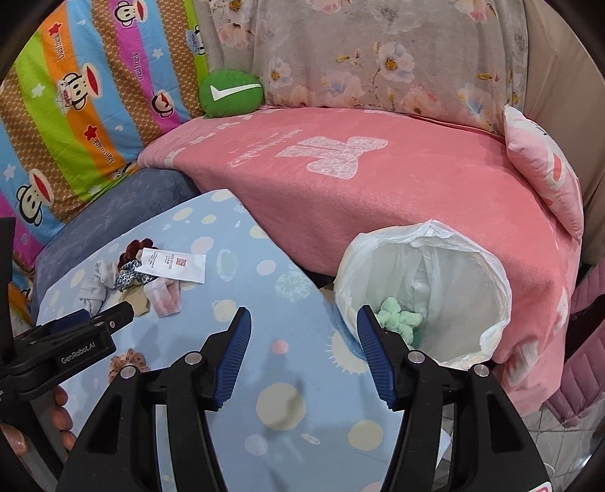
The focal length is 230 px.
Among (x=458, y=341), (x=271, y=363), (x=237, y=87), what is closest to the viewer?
(x=271, y=363)

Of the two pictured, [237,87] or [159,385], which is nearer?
[159,385]

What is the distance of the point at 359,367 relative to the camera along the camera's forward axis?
22.9cm

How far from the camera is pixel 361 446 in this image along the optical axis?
0.167 metres

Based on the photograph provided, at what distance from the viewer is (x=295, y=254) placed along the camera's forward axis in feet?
1.864

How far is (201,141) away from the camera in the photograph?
0.754 meters

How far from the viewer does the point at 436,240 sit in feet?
1.088

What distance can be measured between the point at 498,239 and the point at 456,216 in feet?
0.285

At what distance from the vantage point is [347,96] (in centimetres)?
86.5

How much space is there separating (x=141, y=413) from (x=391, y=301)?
461 mm

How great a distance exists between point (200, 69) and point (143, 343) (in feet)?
4.373

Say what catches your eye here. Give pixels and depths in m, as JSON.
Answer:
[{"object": "mint-green fluffy scrunchie", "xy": [399, 318], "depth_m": 0.427}, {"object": "white-lined trash bin", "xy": [488, 273], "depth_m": 0.276}, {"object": "dotted light-blue tablecloth", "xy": [265, 386], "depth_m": 0.222}]

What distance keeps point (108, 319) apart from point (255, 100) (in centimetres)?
127.1

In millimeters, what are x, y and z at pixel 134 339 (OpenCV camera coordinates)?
(-252, 126, 264)

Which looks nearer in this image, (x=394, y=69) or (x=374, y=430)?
(x=374, y=430)

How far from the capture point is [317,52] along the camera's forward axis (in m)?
0.738

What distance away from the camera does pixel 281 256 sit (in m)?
0.359

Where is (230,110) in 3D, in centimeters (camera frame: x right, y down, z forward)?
(-38.6, -75.6, 102.0)
